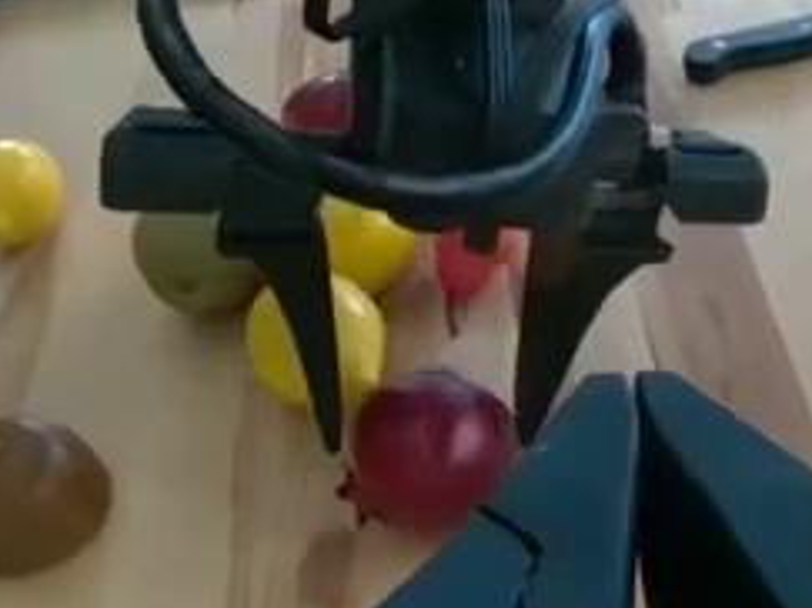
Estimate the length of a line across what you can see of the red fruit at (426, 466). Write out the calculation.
Real span: about 4.7 cm
Opposite edges: (408, 530), (454, 373)
Apparent span = sqrt((454 - 408)^2 + (530 - 373)^2) = 164 px
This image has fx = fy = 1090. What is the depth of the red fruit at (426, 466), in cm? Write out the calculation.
Distance from the camera = focal length * real span / apparent span = 1090 * 4.7 / 164 = 31.2 cm
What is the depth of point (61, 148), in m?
0.514
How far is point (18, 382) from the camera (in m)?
0.397
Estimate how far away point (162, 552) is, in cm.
33.1
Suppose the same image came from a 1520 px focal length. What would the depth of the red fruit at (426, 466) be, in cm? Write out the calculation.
Distance from the camera = focal length * real span / apparent span = 1520 * 4.7 / 164 = 43.6 cm
